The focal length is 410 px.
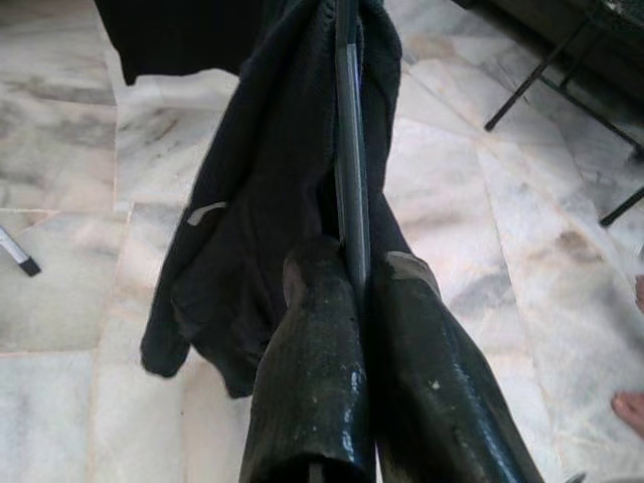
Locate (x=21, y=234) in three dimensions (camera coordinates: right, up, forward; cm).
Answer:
(-64.2, 1.3, 85.9)

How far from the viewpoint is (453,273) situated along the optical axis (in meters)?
0.965

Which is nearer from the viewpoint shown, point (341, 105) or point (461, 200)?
point (341, 105)

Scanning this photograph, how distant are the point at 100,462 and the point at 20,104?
2.956 ft

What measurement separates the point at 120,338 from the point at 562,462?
887 mm

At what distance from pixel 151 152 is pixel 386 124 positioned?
1.015 metres

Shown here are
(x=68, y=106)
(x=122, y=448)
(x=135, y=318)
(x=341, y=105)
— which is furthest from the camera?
(x=68, y=106)

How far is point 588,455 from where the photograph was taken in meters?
0.797

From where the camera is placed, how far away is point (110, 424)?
2.331 feet

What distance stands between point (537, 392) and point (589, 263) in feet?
1.307

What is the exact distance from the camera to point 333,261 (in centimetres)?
8.1

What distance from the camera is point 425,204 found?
1.058 m

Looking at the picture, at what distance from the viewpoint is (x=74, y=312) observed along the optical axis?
79.5 centimetres

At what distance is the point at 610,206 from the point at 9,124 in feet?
5.273

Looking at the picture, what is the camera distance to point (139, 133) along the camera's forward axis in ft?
3.423

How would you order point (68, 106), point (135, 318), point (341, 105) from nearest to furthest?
1. point (341, 105)
2. point (135, 318)
3. point (68, 106)

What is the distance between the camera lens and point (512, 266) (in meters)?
1.001

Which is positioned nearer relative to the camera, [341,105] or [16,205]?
[341,105]

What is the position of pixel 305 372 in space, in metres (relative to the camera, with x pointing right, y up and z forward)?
(-0.003, -0.018, 0.057)

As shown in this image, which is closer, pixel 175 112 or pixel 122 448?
pixel 122 448

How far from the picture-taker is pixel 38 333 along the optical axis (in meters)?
0.767

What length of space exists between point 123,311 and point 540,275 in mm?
954

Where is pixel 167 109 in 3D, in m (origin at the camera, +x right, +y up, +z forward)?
(-0.427, 0.357, 1.102)
